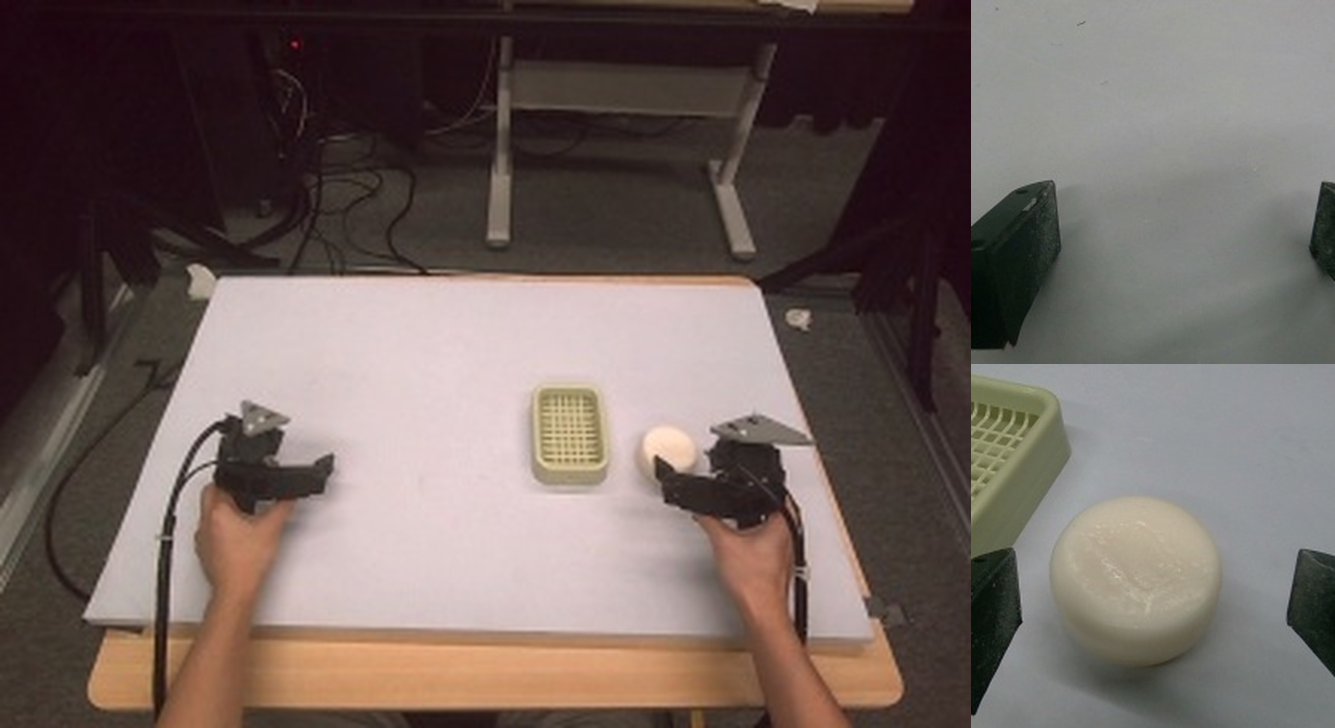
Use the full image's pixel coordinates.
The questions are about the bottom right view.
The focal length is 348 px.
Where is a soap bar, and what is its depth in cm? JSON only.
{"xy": [1136, 580], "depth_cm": 12.0}
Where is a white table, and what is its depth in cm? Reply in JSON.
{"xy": [1305, 452], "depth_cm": 21.1}
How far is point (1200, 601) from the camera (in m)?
0.117
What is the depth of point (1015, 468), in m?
0.160
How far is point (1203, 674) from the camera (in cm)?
14.0
